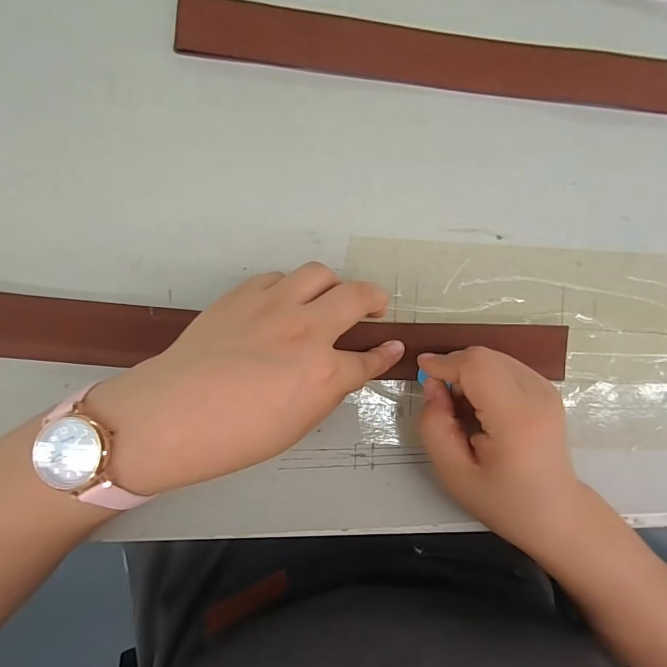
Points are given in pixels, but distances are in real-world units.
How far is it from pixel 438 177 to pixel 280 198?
0.332ft

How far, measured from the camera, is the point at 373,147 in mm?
268

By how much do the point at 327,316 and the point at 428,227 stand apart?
0.353 feet

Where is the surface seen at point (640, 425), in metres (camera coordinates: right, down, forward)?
(0.208, 0.063, 0.269)

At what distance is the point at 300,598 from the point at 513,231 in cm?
28.3

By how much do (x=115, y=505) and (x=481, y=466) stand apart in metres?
0.167

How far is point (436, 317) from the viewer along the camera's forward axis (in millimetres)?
266

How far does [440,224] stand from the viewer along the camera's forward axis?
0.879 ft

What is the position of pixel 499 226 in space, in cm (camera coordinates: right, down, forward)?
(10.9, -6.9, 27.1)

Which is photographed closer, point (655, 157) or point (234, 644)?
point (234, 644)

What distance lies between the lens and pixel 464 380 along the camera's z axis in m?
0.201

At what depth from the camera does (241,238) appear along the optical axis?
0.262 meters

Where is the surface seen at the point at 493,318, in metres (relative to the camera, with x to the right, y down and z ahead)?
(0.105, -0.009, 0.268)

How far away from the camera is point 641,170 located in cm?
28.1

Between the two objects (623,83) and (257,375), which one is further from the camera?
(623,83)

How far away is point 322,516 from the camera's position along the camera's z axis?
0.819 feet

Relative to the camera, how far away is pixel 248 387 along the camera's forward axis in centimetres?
17.8

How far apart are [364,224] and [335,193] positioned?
0.085ft

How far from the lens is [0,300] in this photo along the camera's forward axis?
250 mm

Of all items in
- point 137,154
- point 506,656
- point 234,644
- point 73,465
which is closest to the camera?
point 73,465

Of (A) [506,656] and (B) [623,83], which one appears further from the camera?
(B) [623,83]

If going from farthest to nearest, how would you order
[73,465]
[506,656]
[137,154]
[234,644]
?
[137,154], [234,644], [506,656], [73,465]

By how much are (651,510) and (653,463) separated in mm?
31
